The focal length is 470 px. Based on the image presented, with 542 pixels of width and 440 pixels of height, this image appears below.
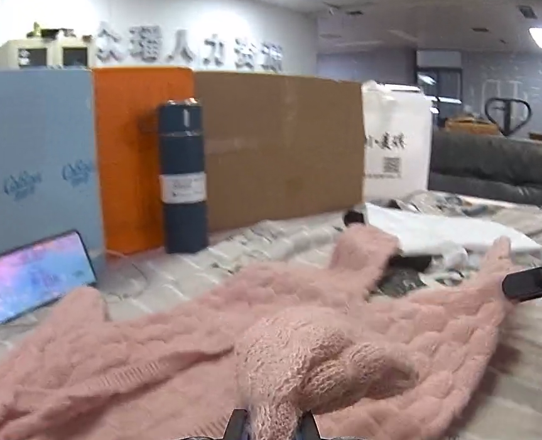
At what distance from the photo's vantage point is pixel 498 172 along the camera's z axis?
1.915 m

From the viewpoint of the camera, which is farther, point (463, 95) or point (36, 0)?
point (463, 95)

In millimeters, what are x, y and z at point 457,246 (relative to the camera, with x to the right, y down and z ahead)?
(236, 28, 562)

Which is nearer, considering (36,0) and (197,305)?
(197,305)

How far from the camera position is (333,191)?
0.976 m

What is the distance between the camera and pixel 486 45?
223.38 inches

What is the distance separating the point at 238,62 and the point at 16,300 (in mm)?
5551

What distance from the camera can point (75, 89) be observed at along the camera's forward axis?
543mm

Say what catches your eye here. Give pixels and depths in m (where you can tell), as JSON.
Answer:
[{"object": "pink cable-knit sweater", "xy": [162, 357]}, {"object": "lit phone", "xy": [32, 272], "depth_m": 0.483}, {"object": "dark blue flask", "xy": [184, 179], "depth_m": 0.653}]

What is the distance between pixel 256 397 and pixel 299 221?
77.1 cm

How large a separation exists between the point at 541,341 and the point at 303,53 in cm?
655.9

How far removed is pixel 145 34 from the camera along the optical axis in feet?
14.989

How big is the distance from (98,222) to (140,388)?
361 mm

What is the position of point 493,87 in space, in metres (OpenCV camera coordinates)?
(3.027, -1.950, 5.800)

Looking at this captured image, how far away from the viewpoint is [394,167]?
1130 mm

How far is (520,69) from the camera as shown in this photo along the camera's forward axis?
5.537m

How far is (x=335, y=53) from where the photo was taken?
6.655 meters

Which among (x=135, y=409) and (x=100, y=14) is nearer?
(x=135, y=409)
